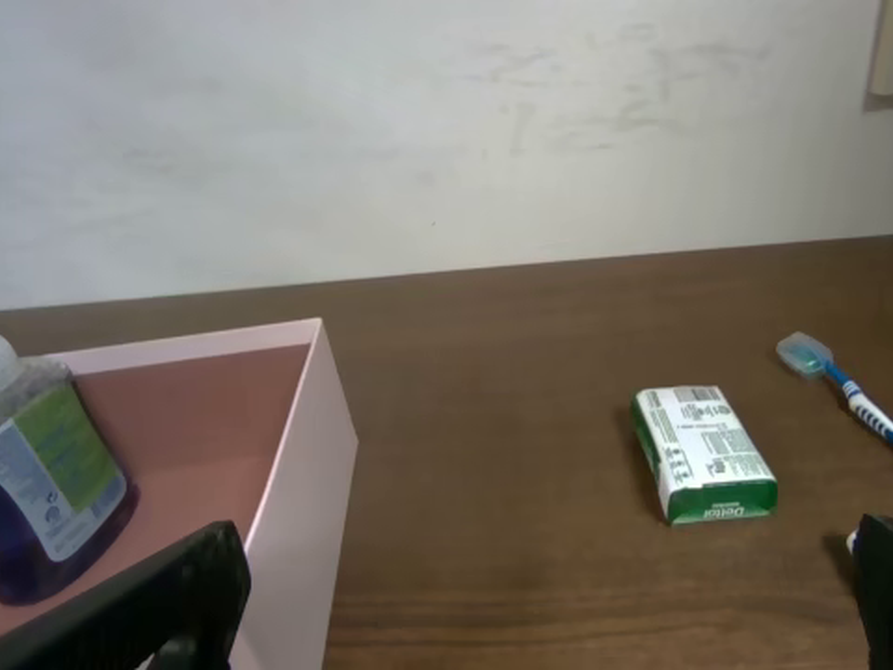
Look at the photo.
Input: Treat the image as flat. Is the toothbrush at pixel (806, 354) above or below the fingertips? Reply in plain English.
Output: In the image, the toothbrush at pixel (806, 354) is above the fingertips.
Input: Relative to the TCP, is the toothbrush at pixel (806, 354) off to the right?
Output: Yes
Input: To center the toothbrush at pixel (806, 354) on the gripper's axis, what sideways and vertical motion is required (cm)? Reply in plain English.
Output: Go 18.8 cm right and 11.7 cm down.
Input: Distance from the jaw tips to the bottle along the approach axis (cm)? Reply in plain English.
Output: That'd be 15.8 cm.
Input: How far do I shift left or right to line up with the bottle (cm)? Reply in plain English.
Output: About 24.0 cm left.
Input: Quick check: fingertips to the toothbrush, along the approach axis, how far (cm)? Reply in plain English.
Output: Still 30.6 cm.
